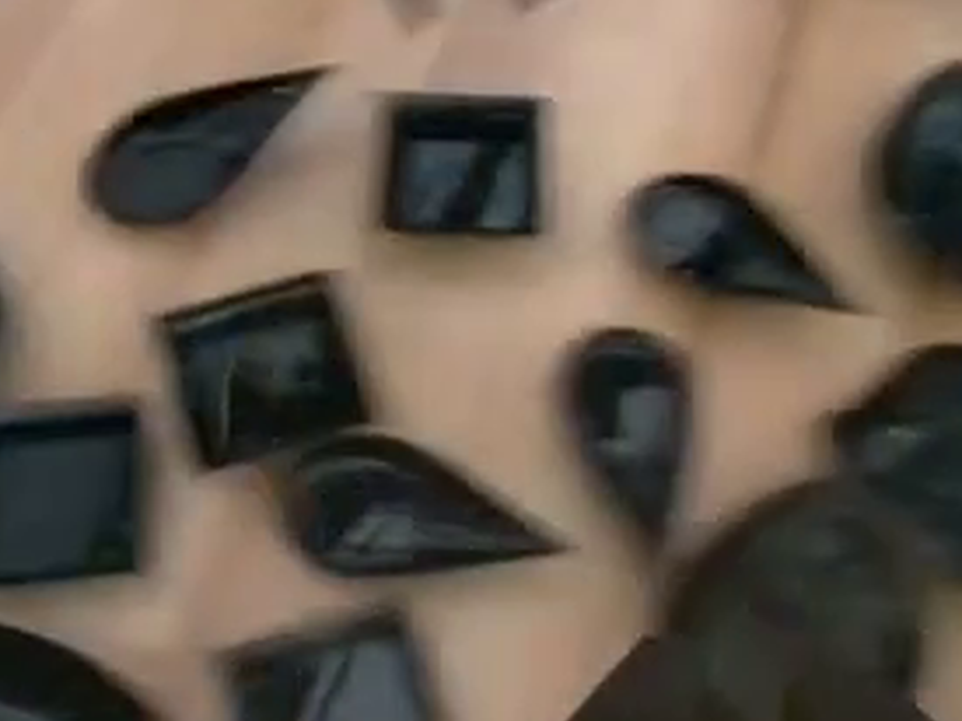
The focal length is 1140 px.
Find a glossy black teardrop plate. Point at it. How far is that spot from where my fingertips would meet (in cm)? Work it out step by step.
Where the fingertips would meet: pixel (736, 682), depth ≈ 10.9 cm
Glossy black teardrop plate: pixel (173, 152), depth ≈ 40.7 cm
Ahead = object depth − fingertip depth = 40.7 − 10.9 = 29.8 cm
Right of the fingertips ≈ -17.4 cm
Down from the fingertips ≈ -14.0 cm
Straight-line distance = √(ahead² + right² + down²) = √(29.8² + (-17.4)² + (-14.0)²) = 37.2 cm
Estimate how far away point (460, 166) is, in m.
0.421
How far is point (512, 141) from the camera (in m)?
0.425
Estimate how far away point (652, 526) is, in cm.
36.9
